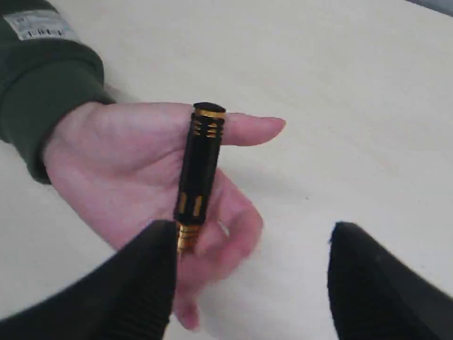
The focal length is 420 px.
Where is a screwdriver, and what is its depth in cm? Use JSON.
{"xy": [200, 170], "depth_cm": 20.5}
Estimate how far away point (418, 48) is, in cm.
38.7
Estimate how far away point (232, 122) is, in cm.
21.1
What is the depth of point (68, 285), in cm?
32.4
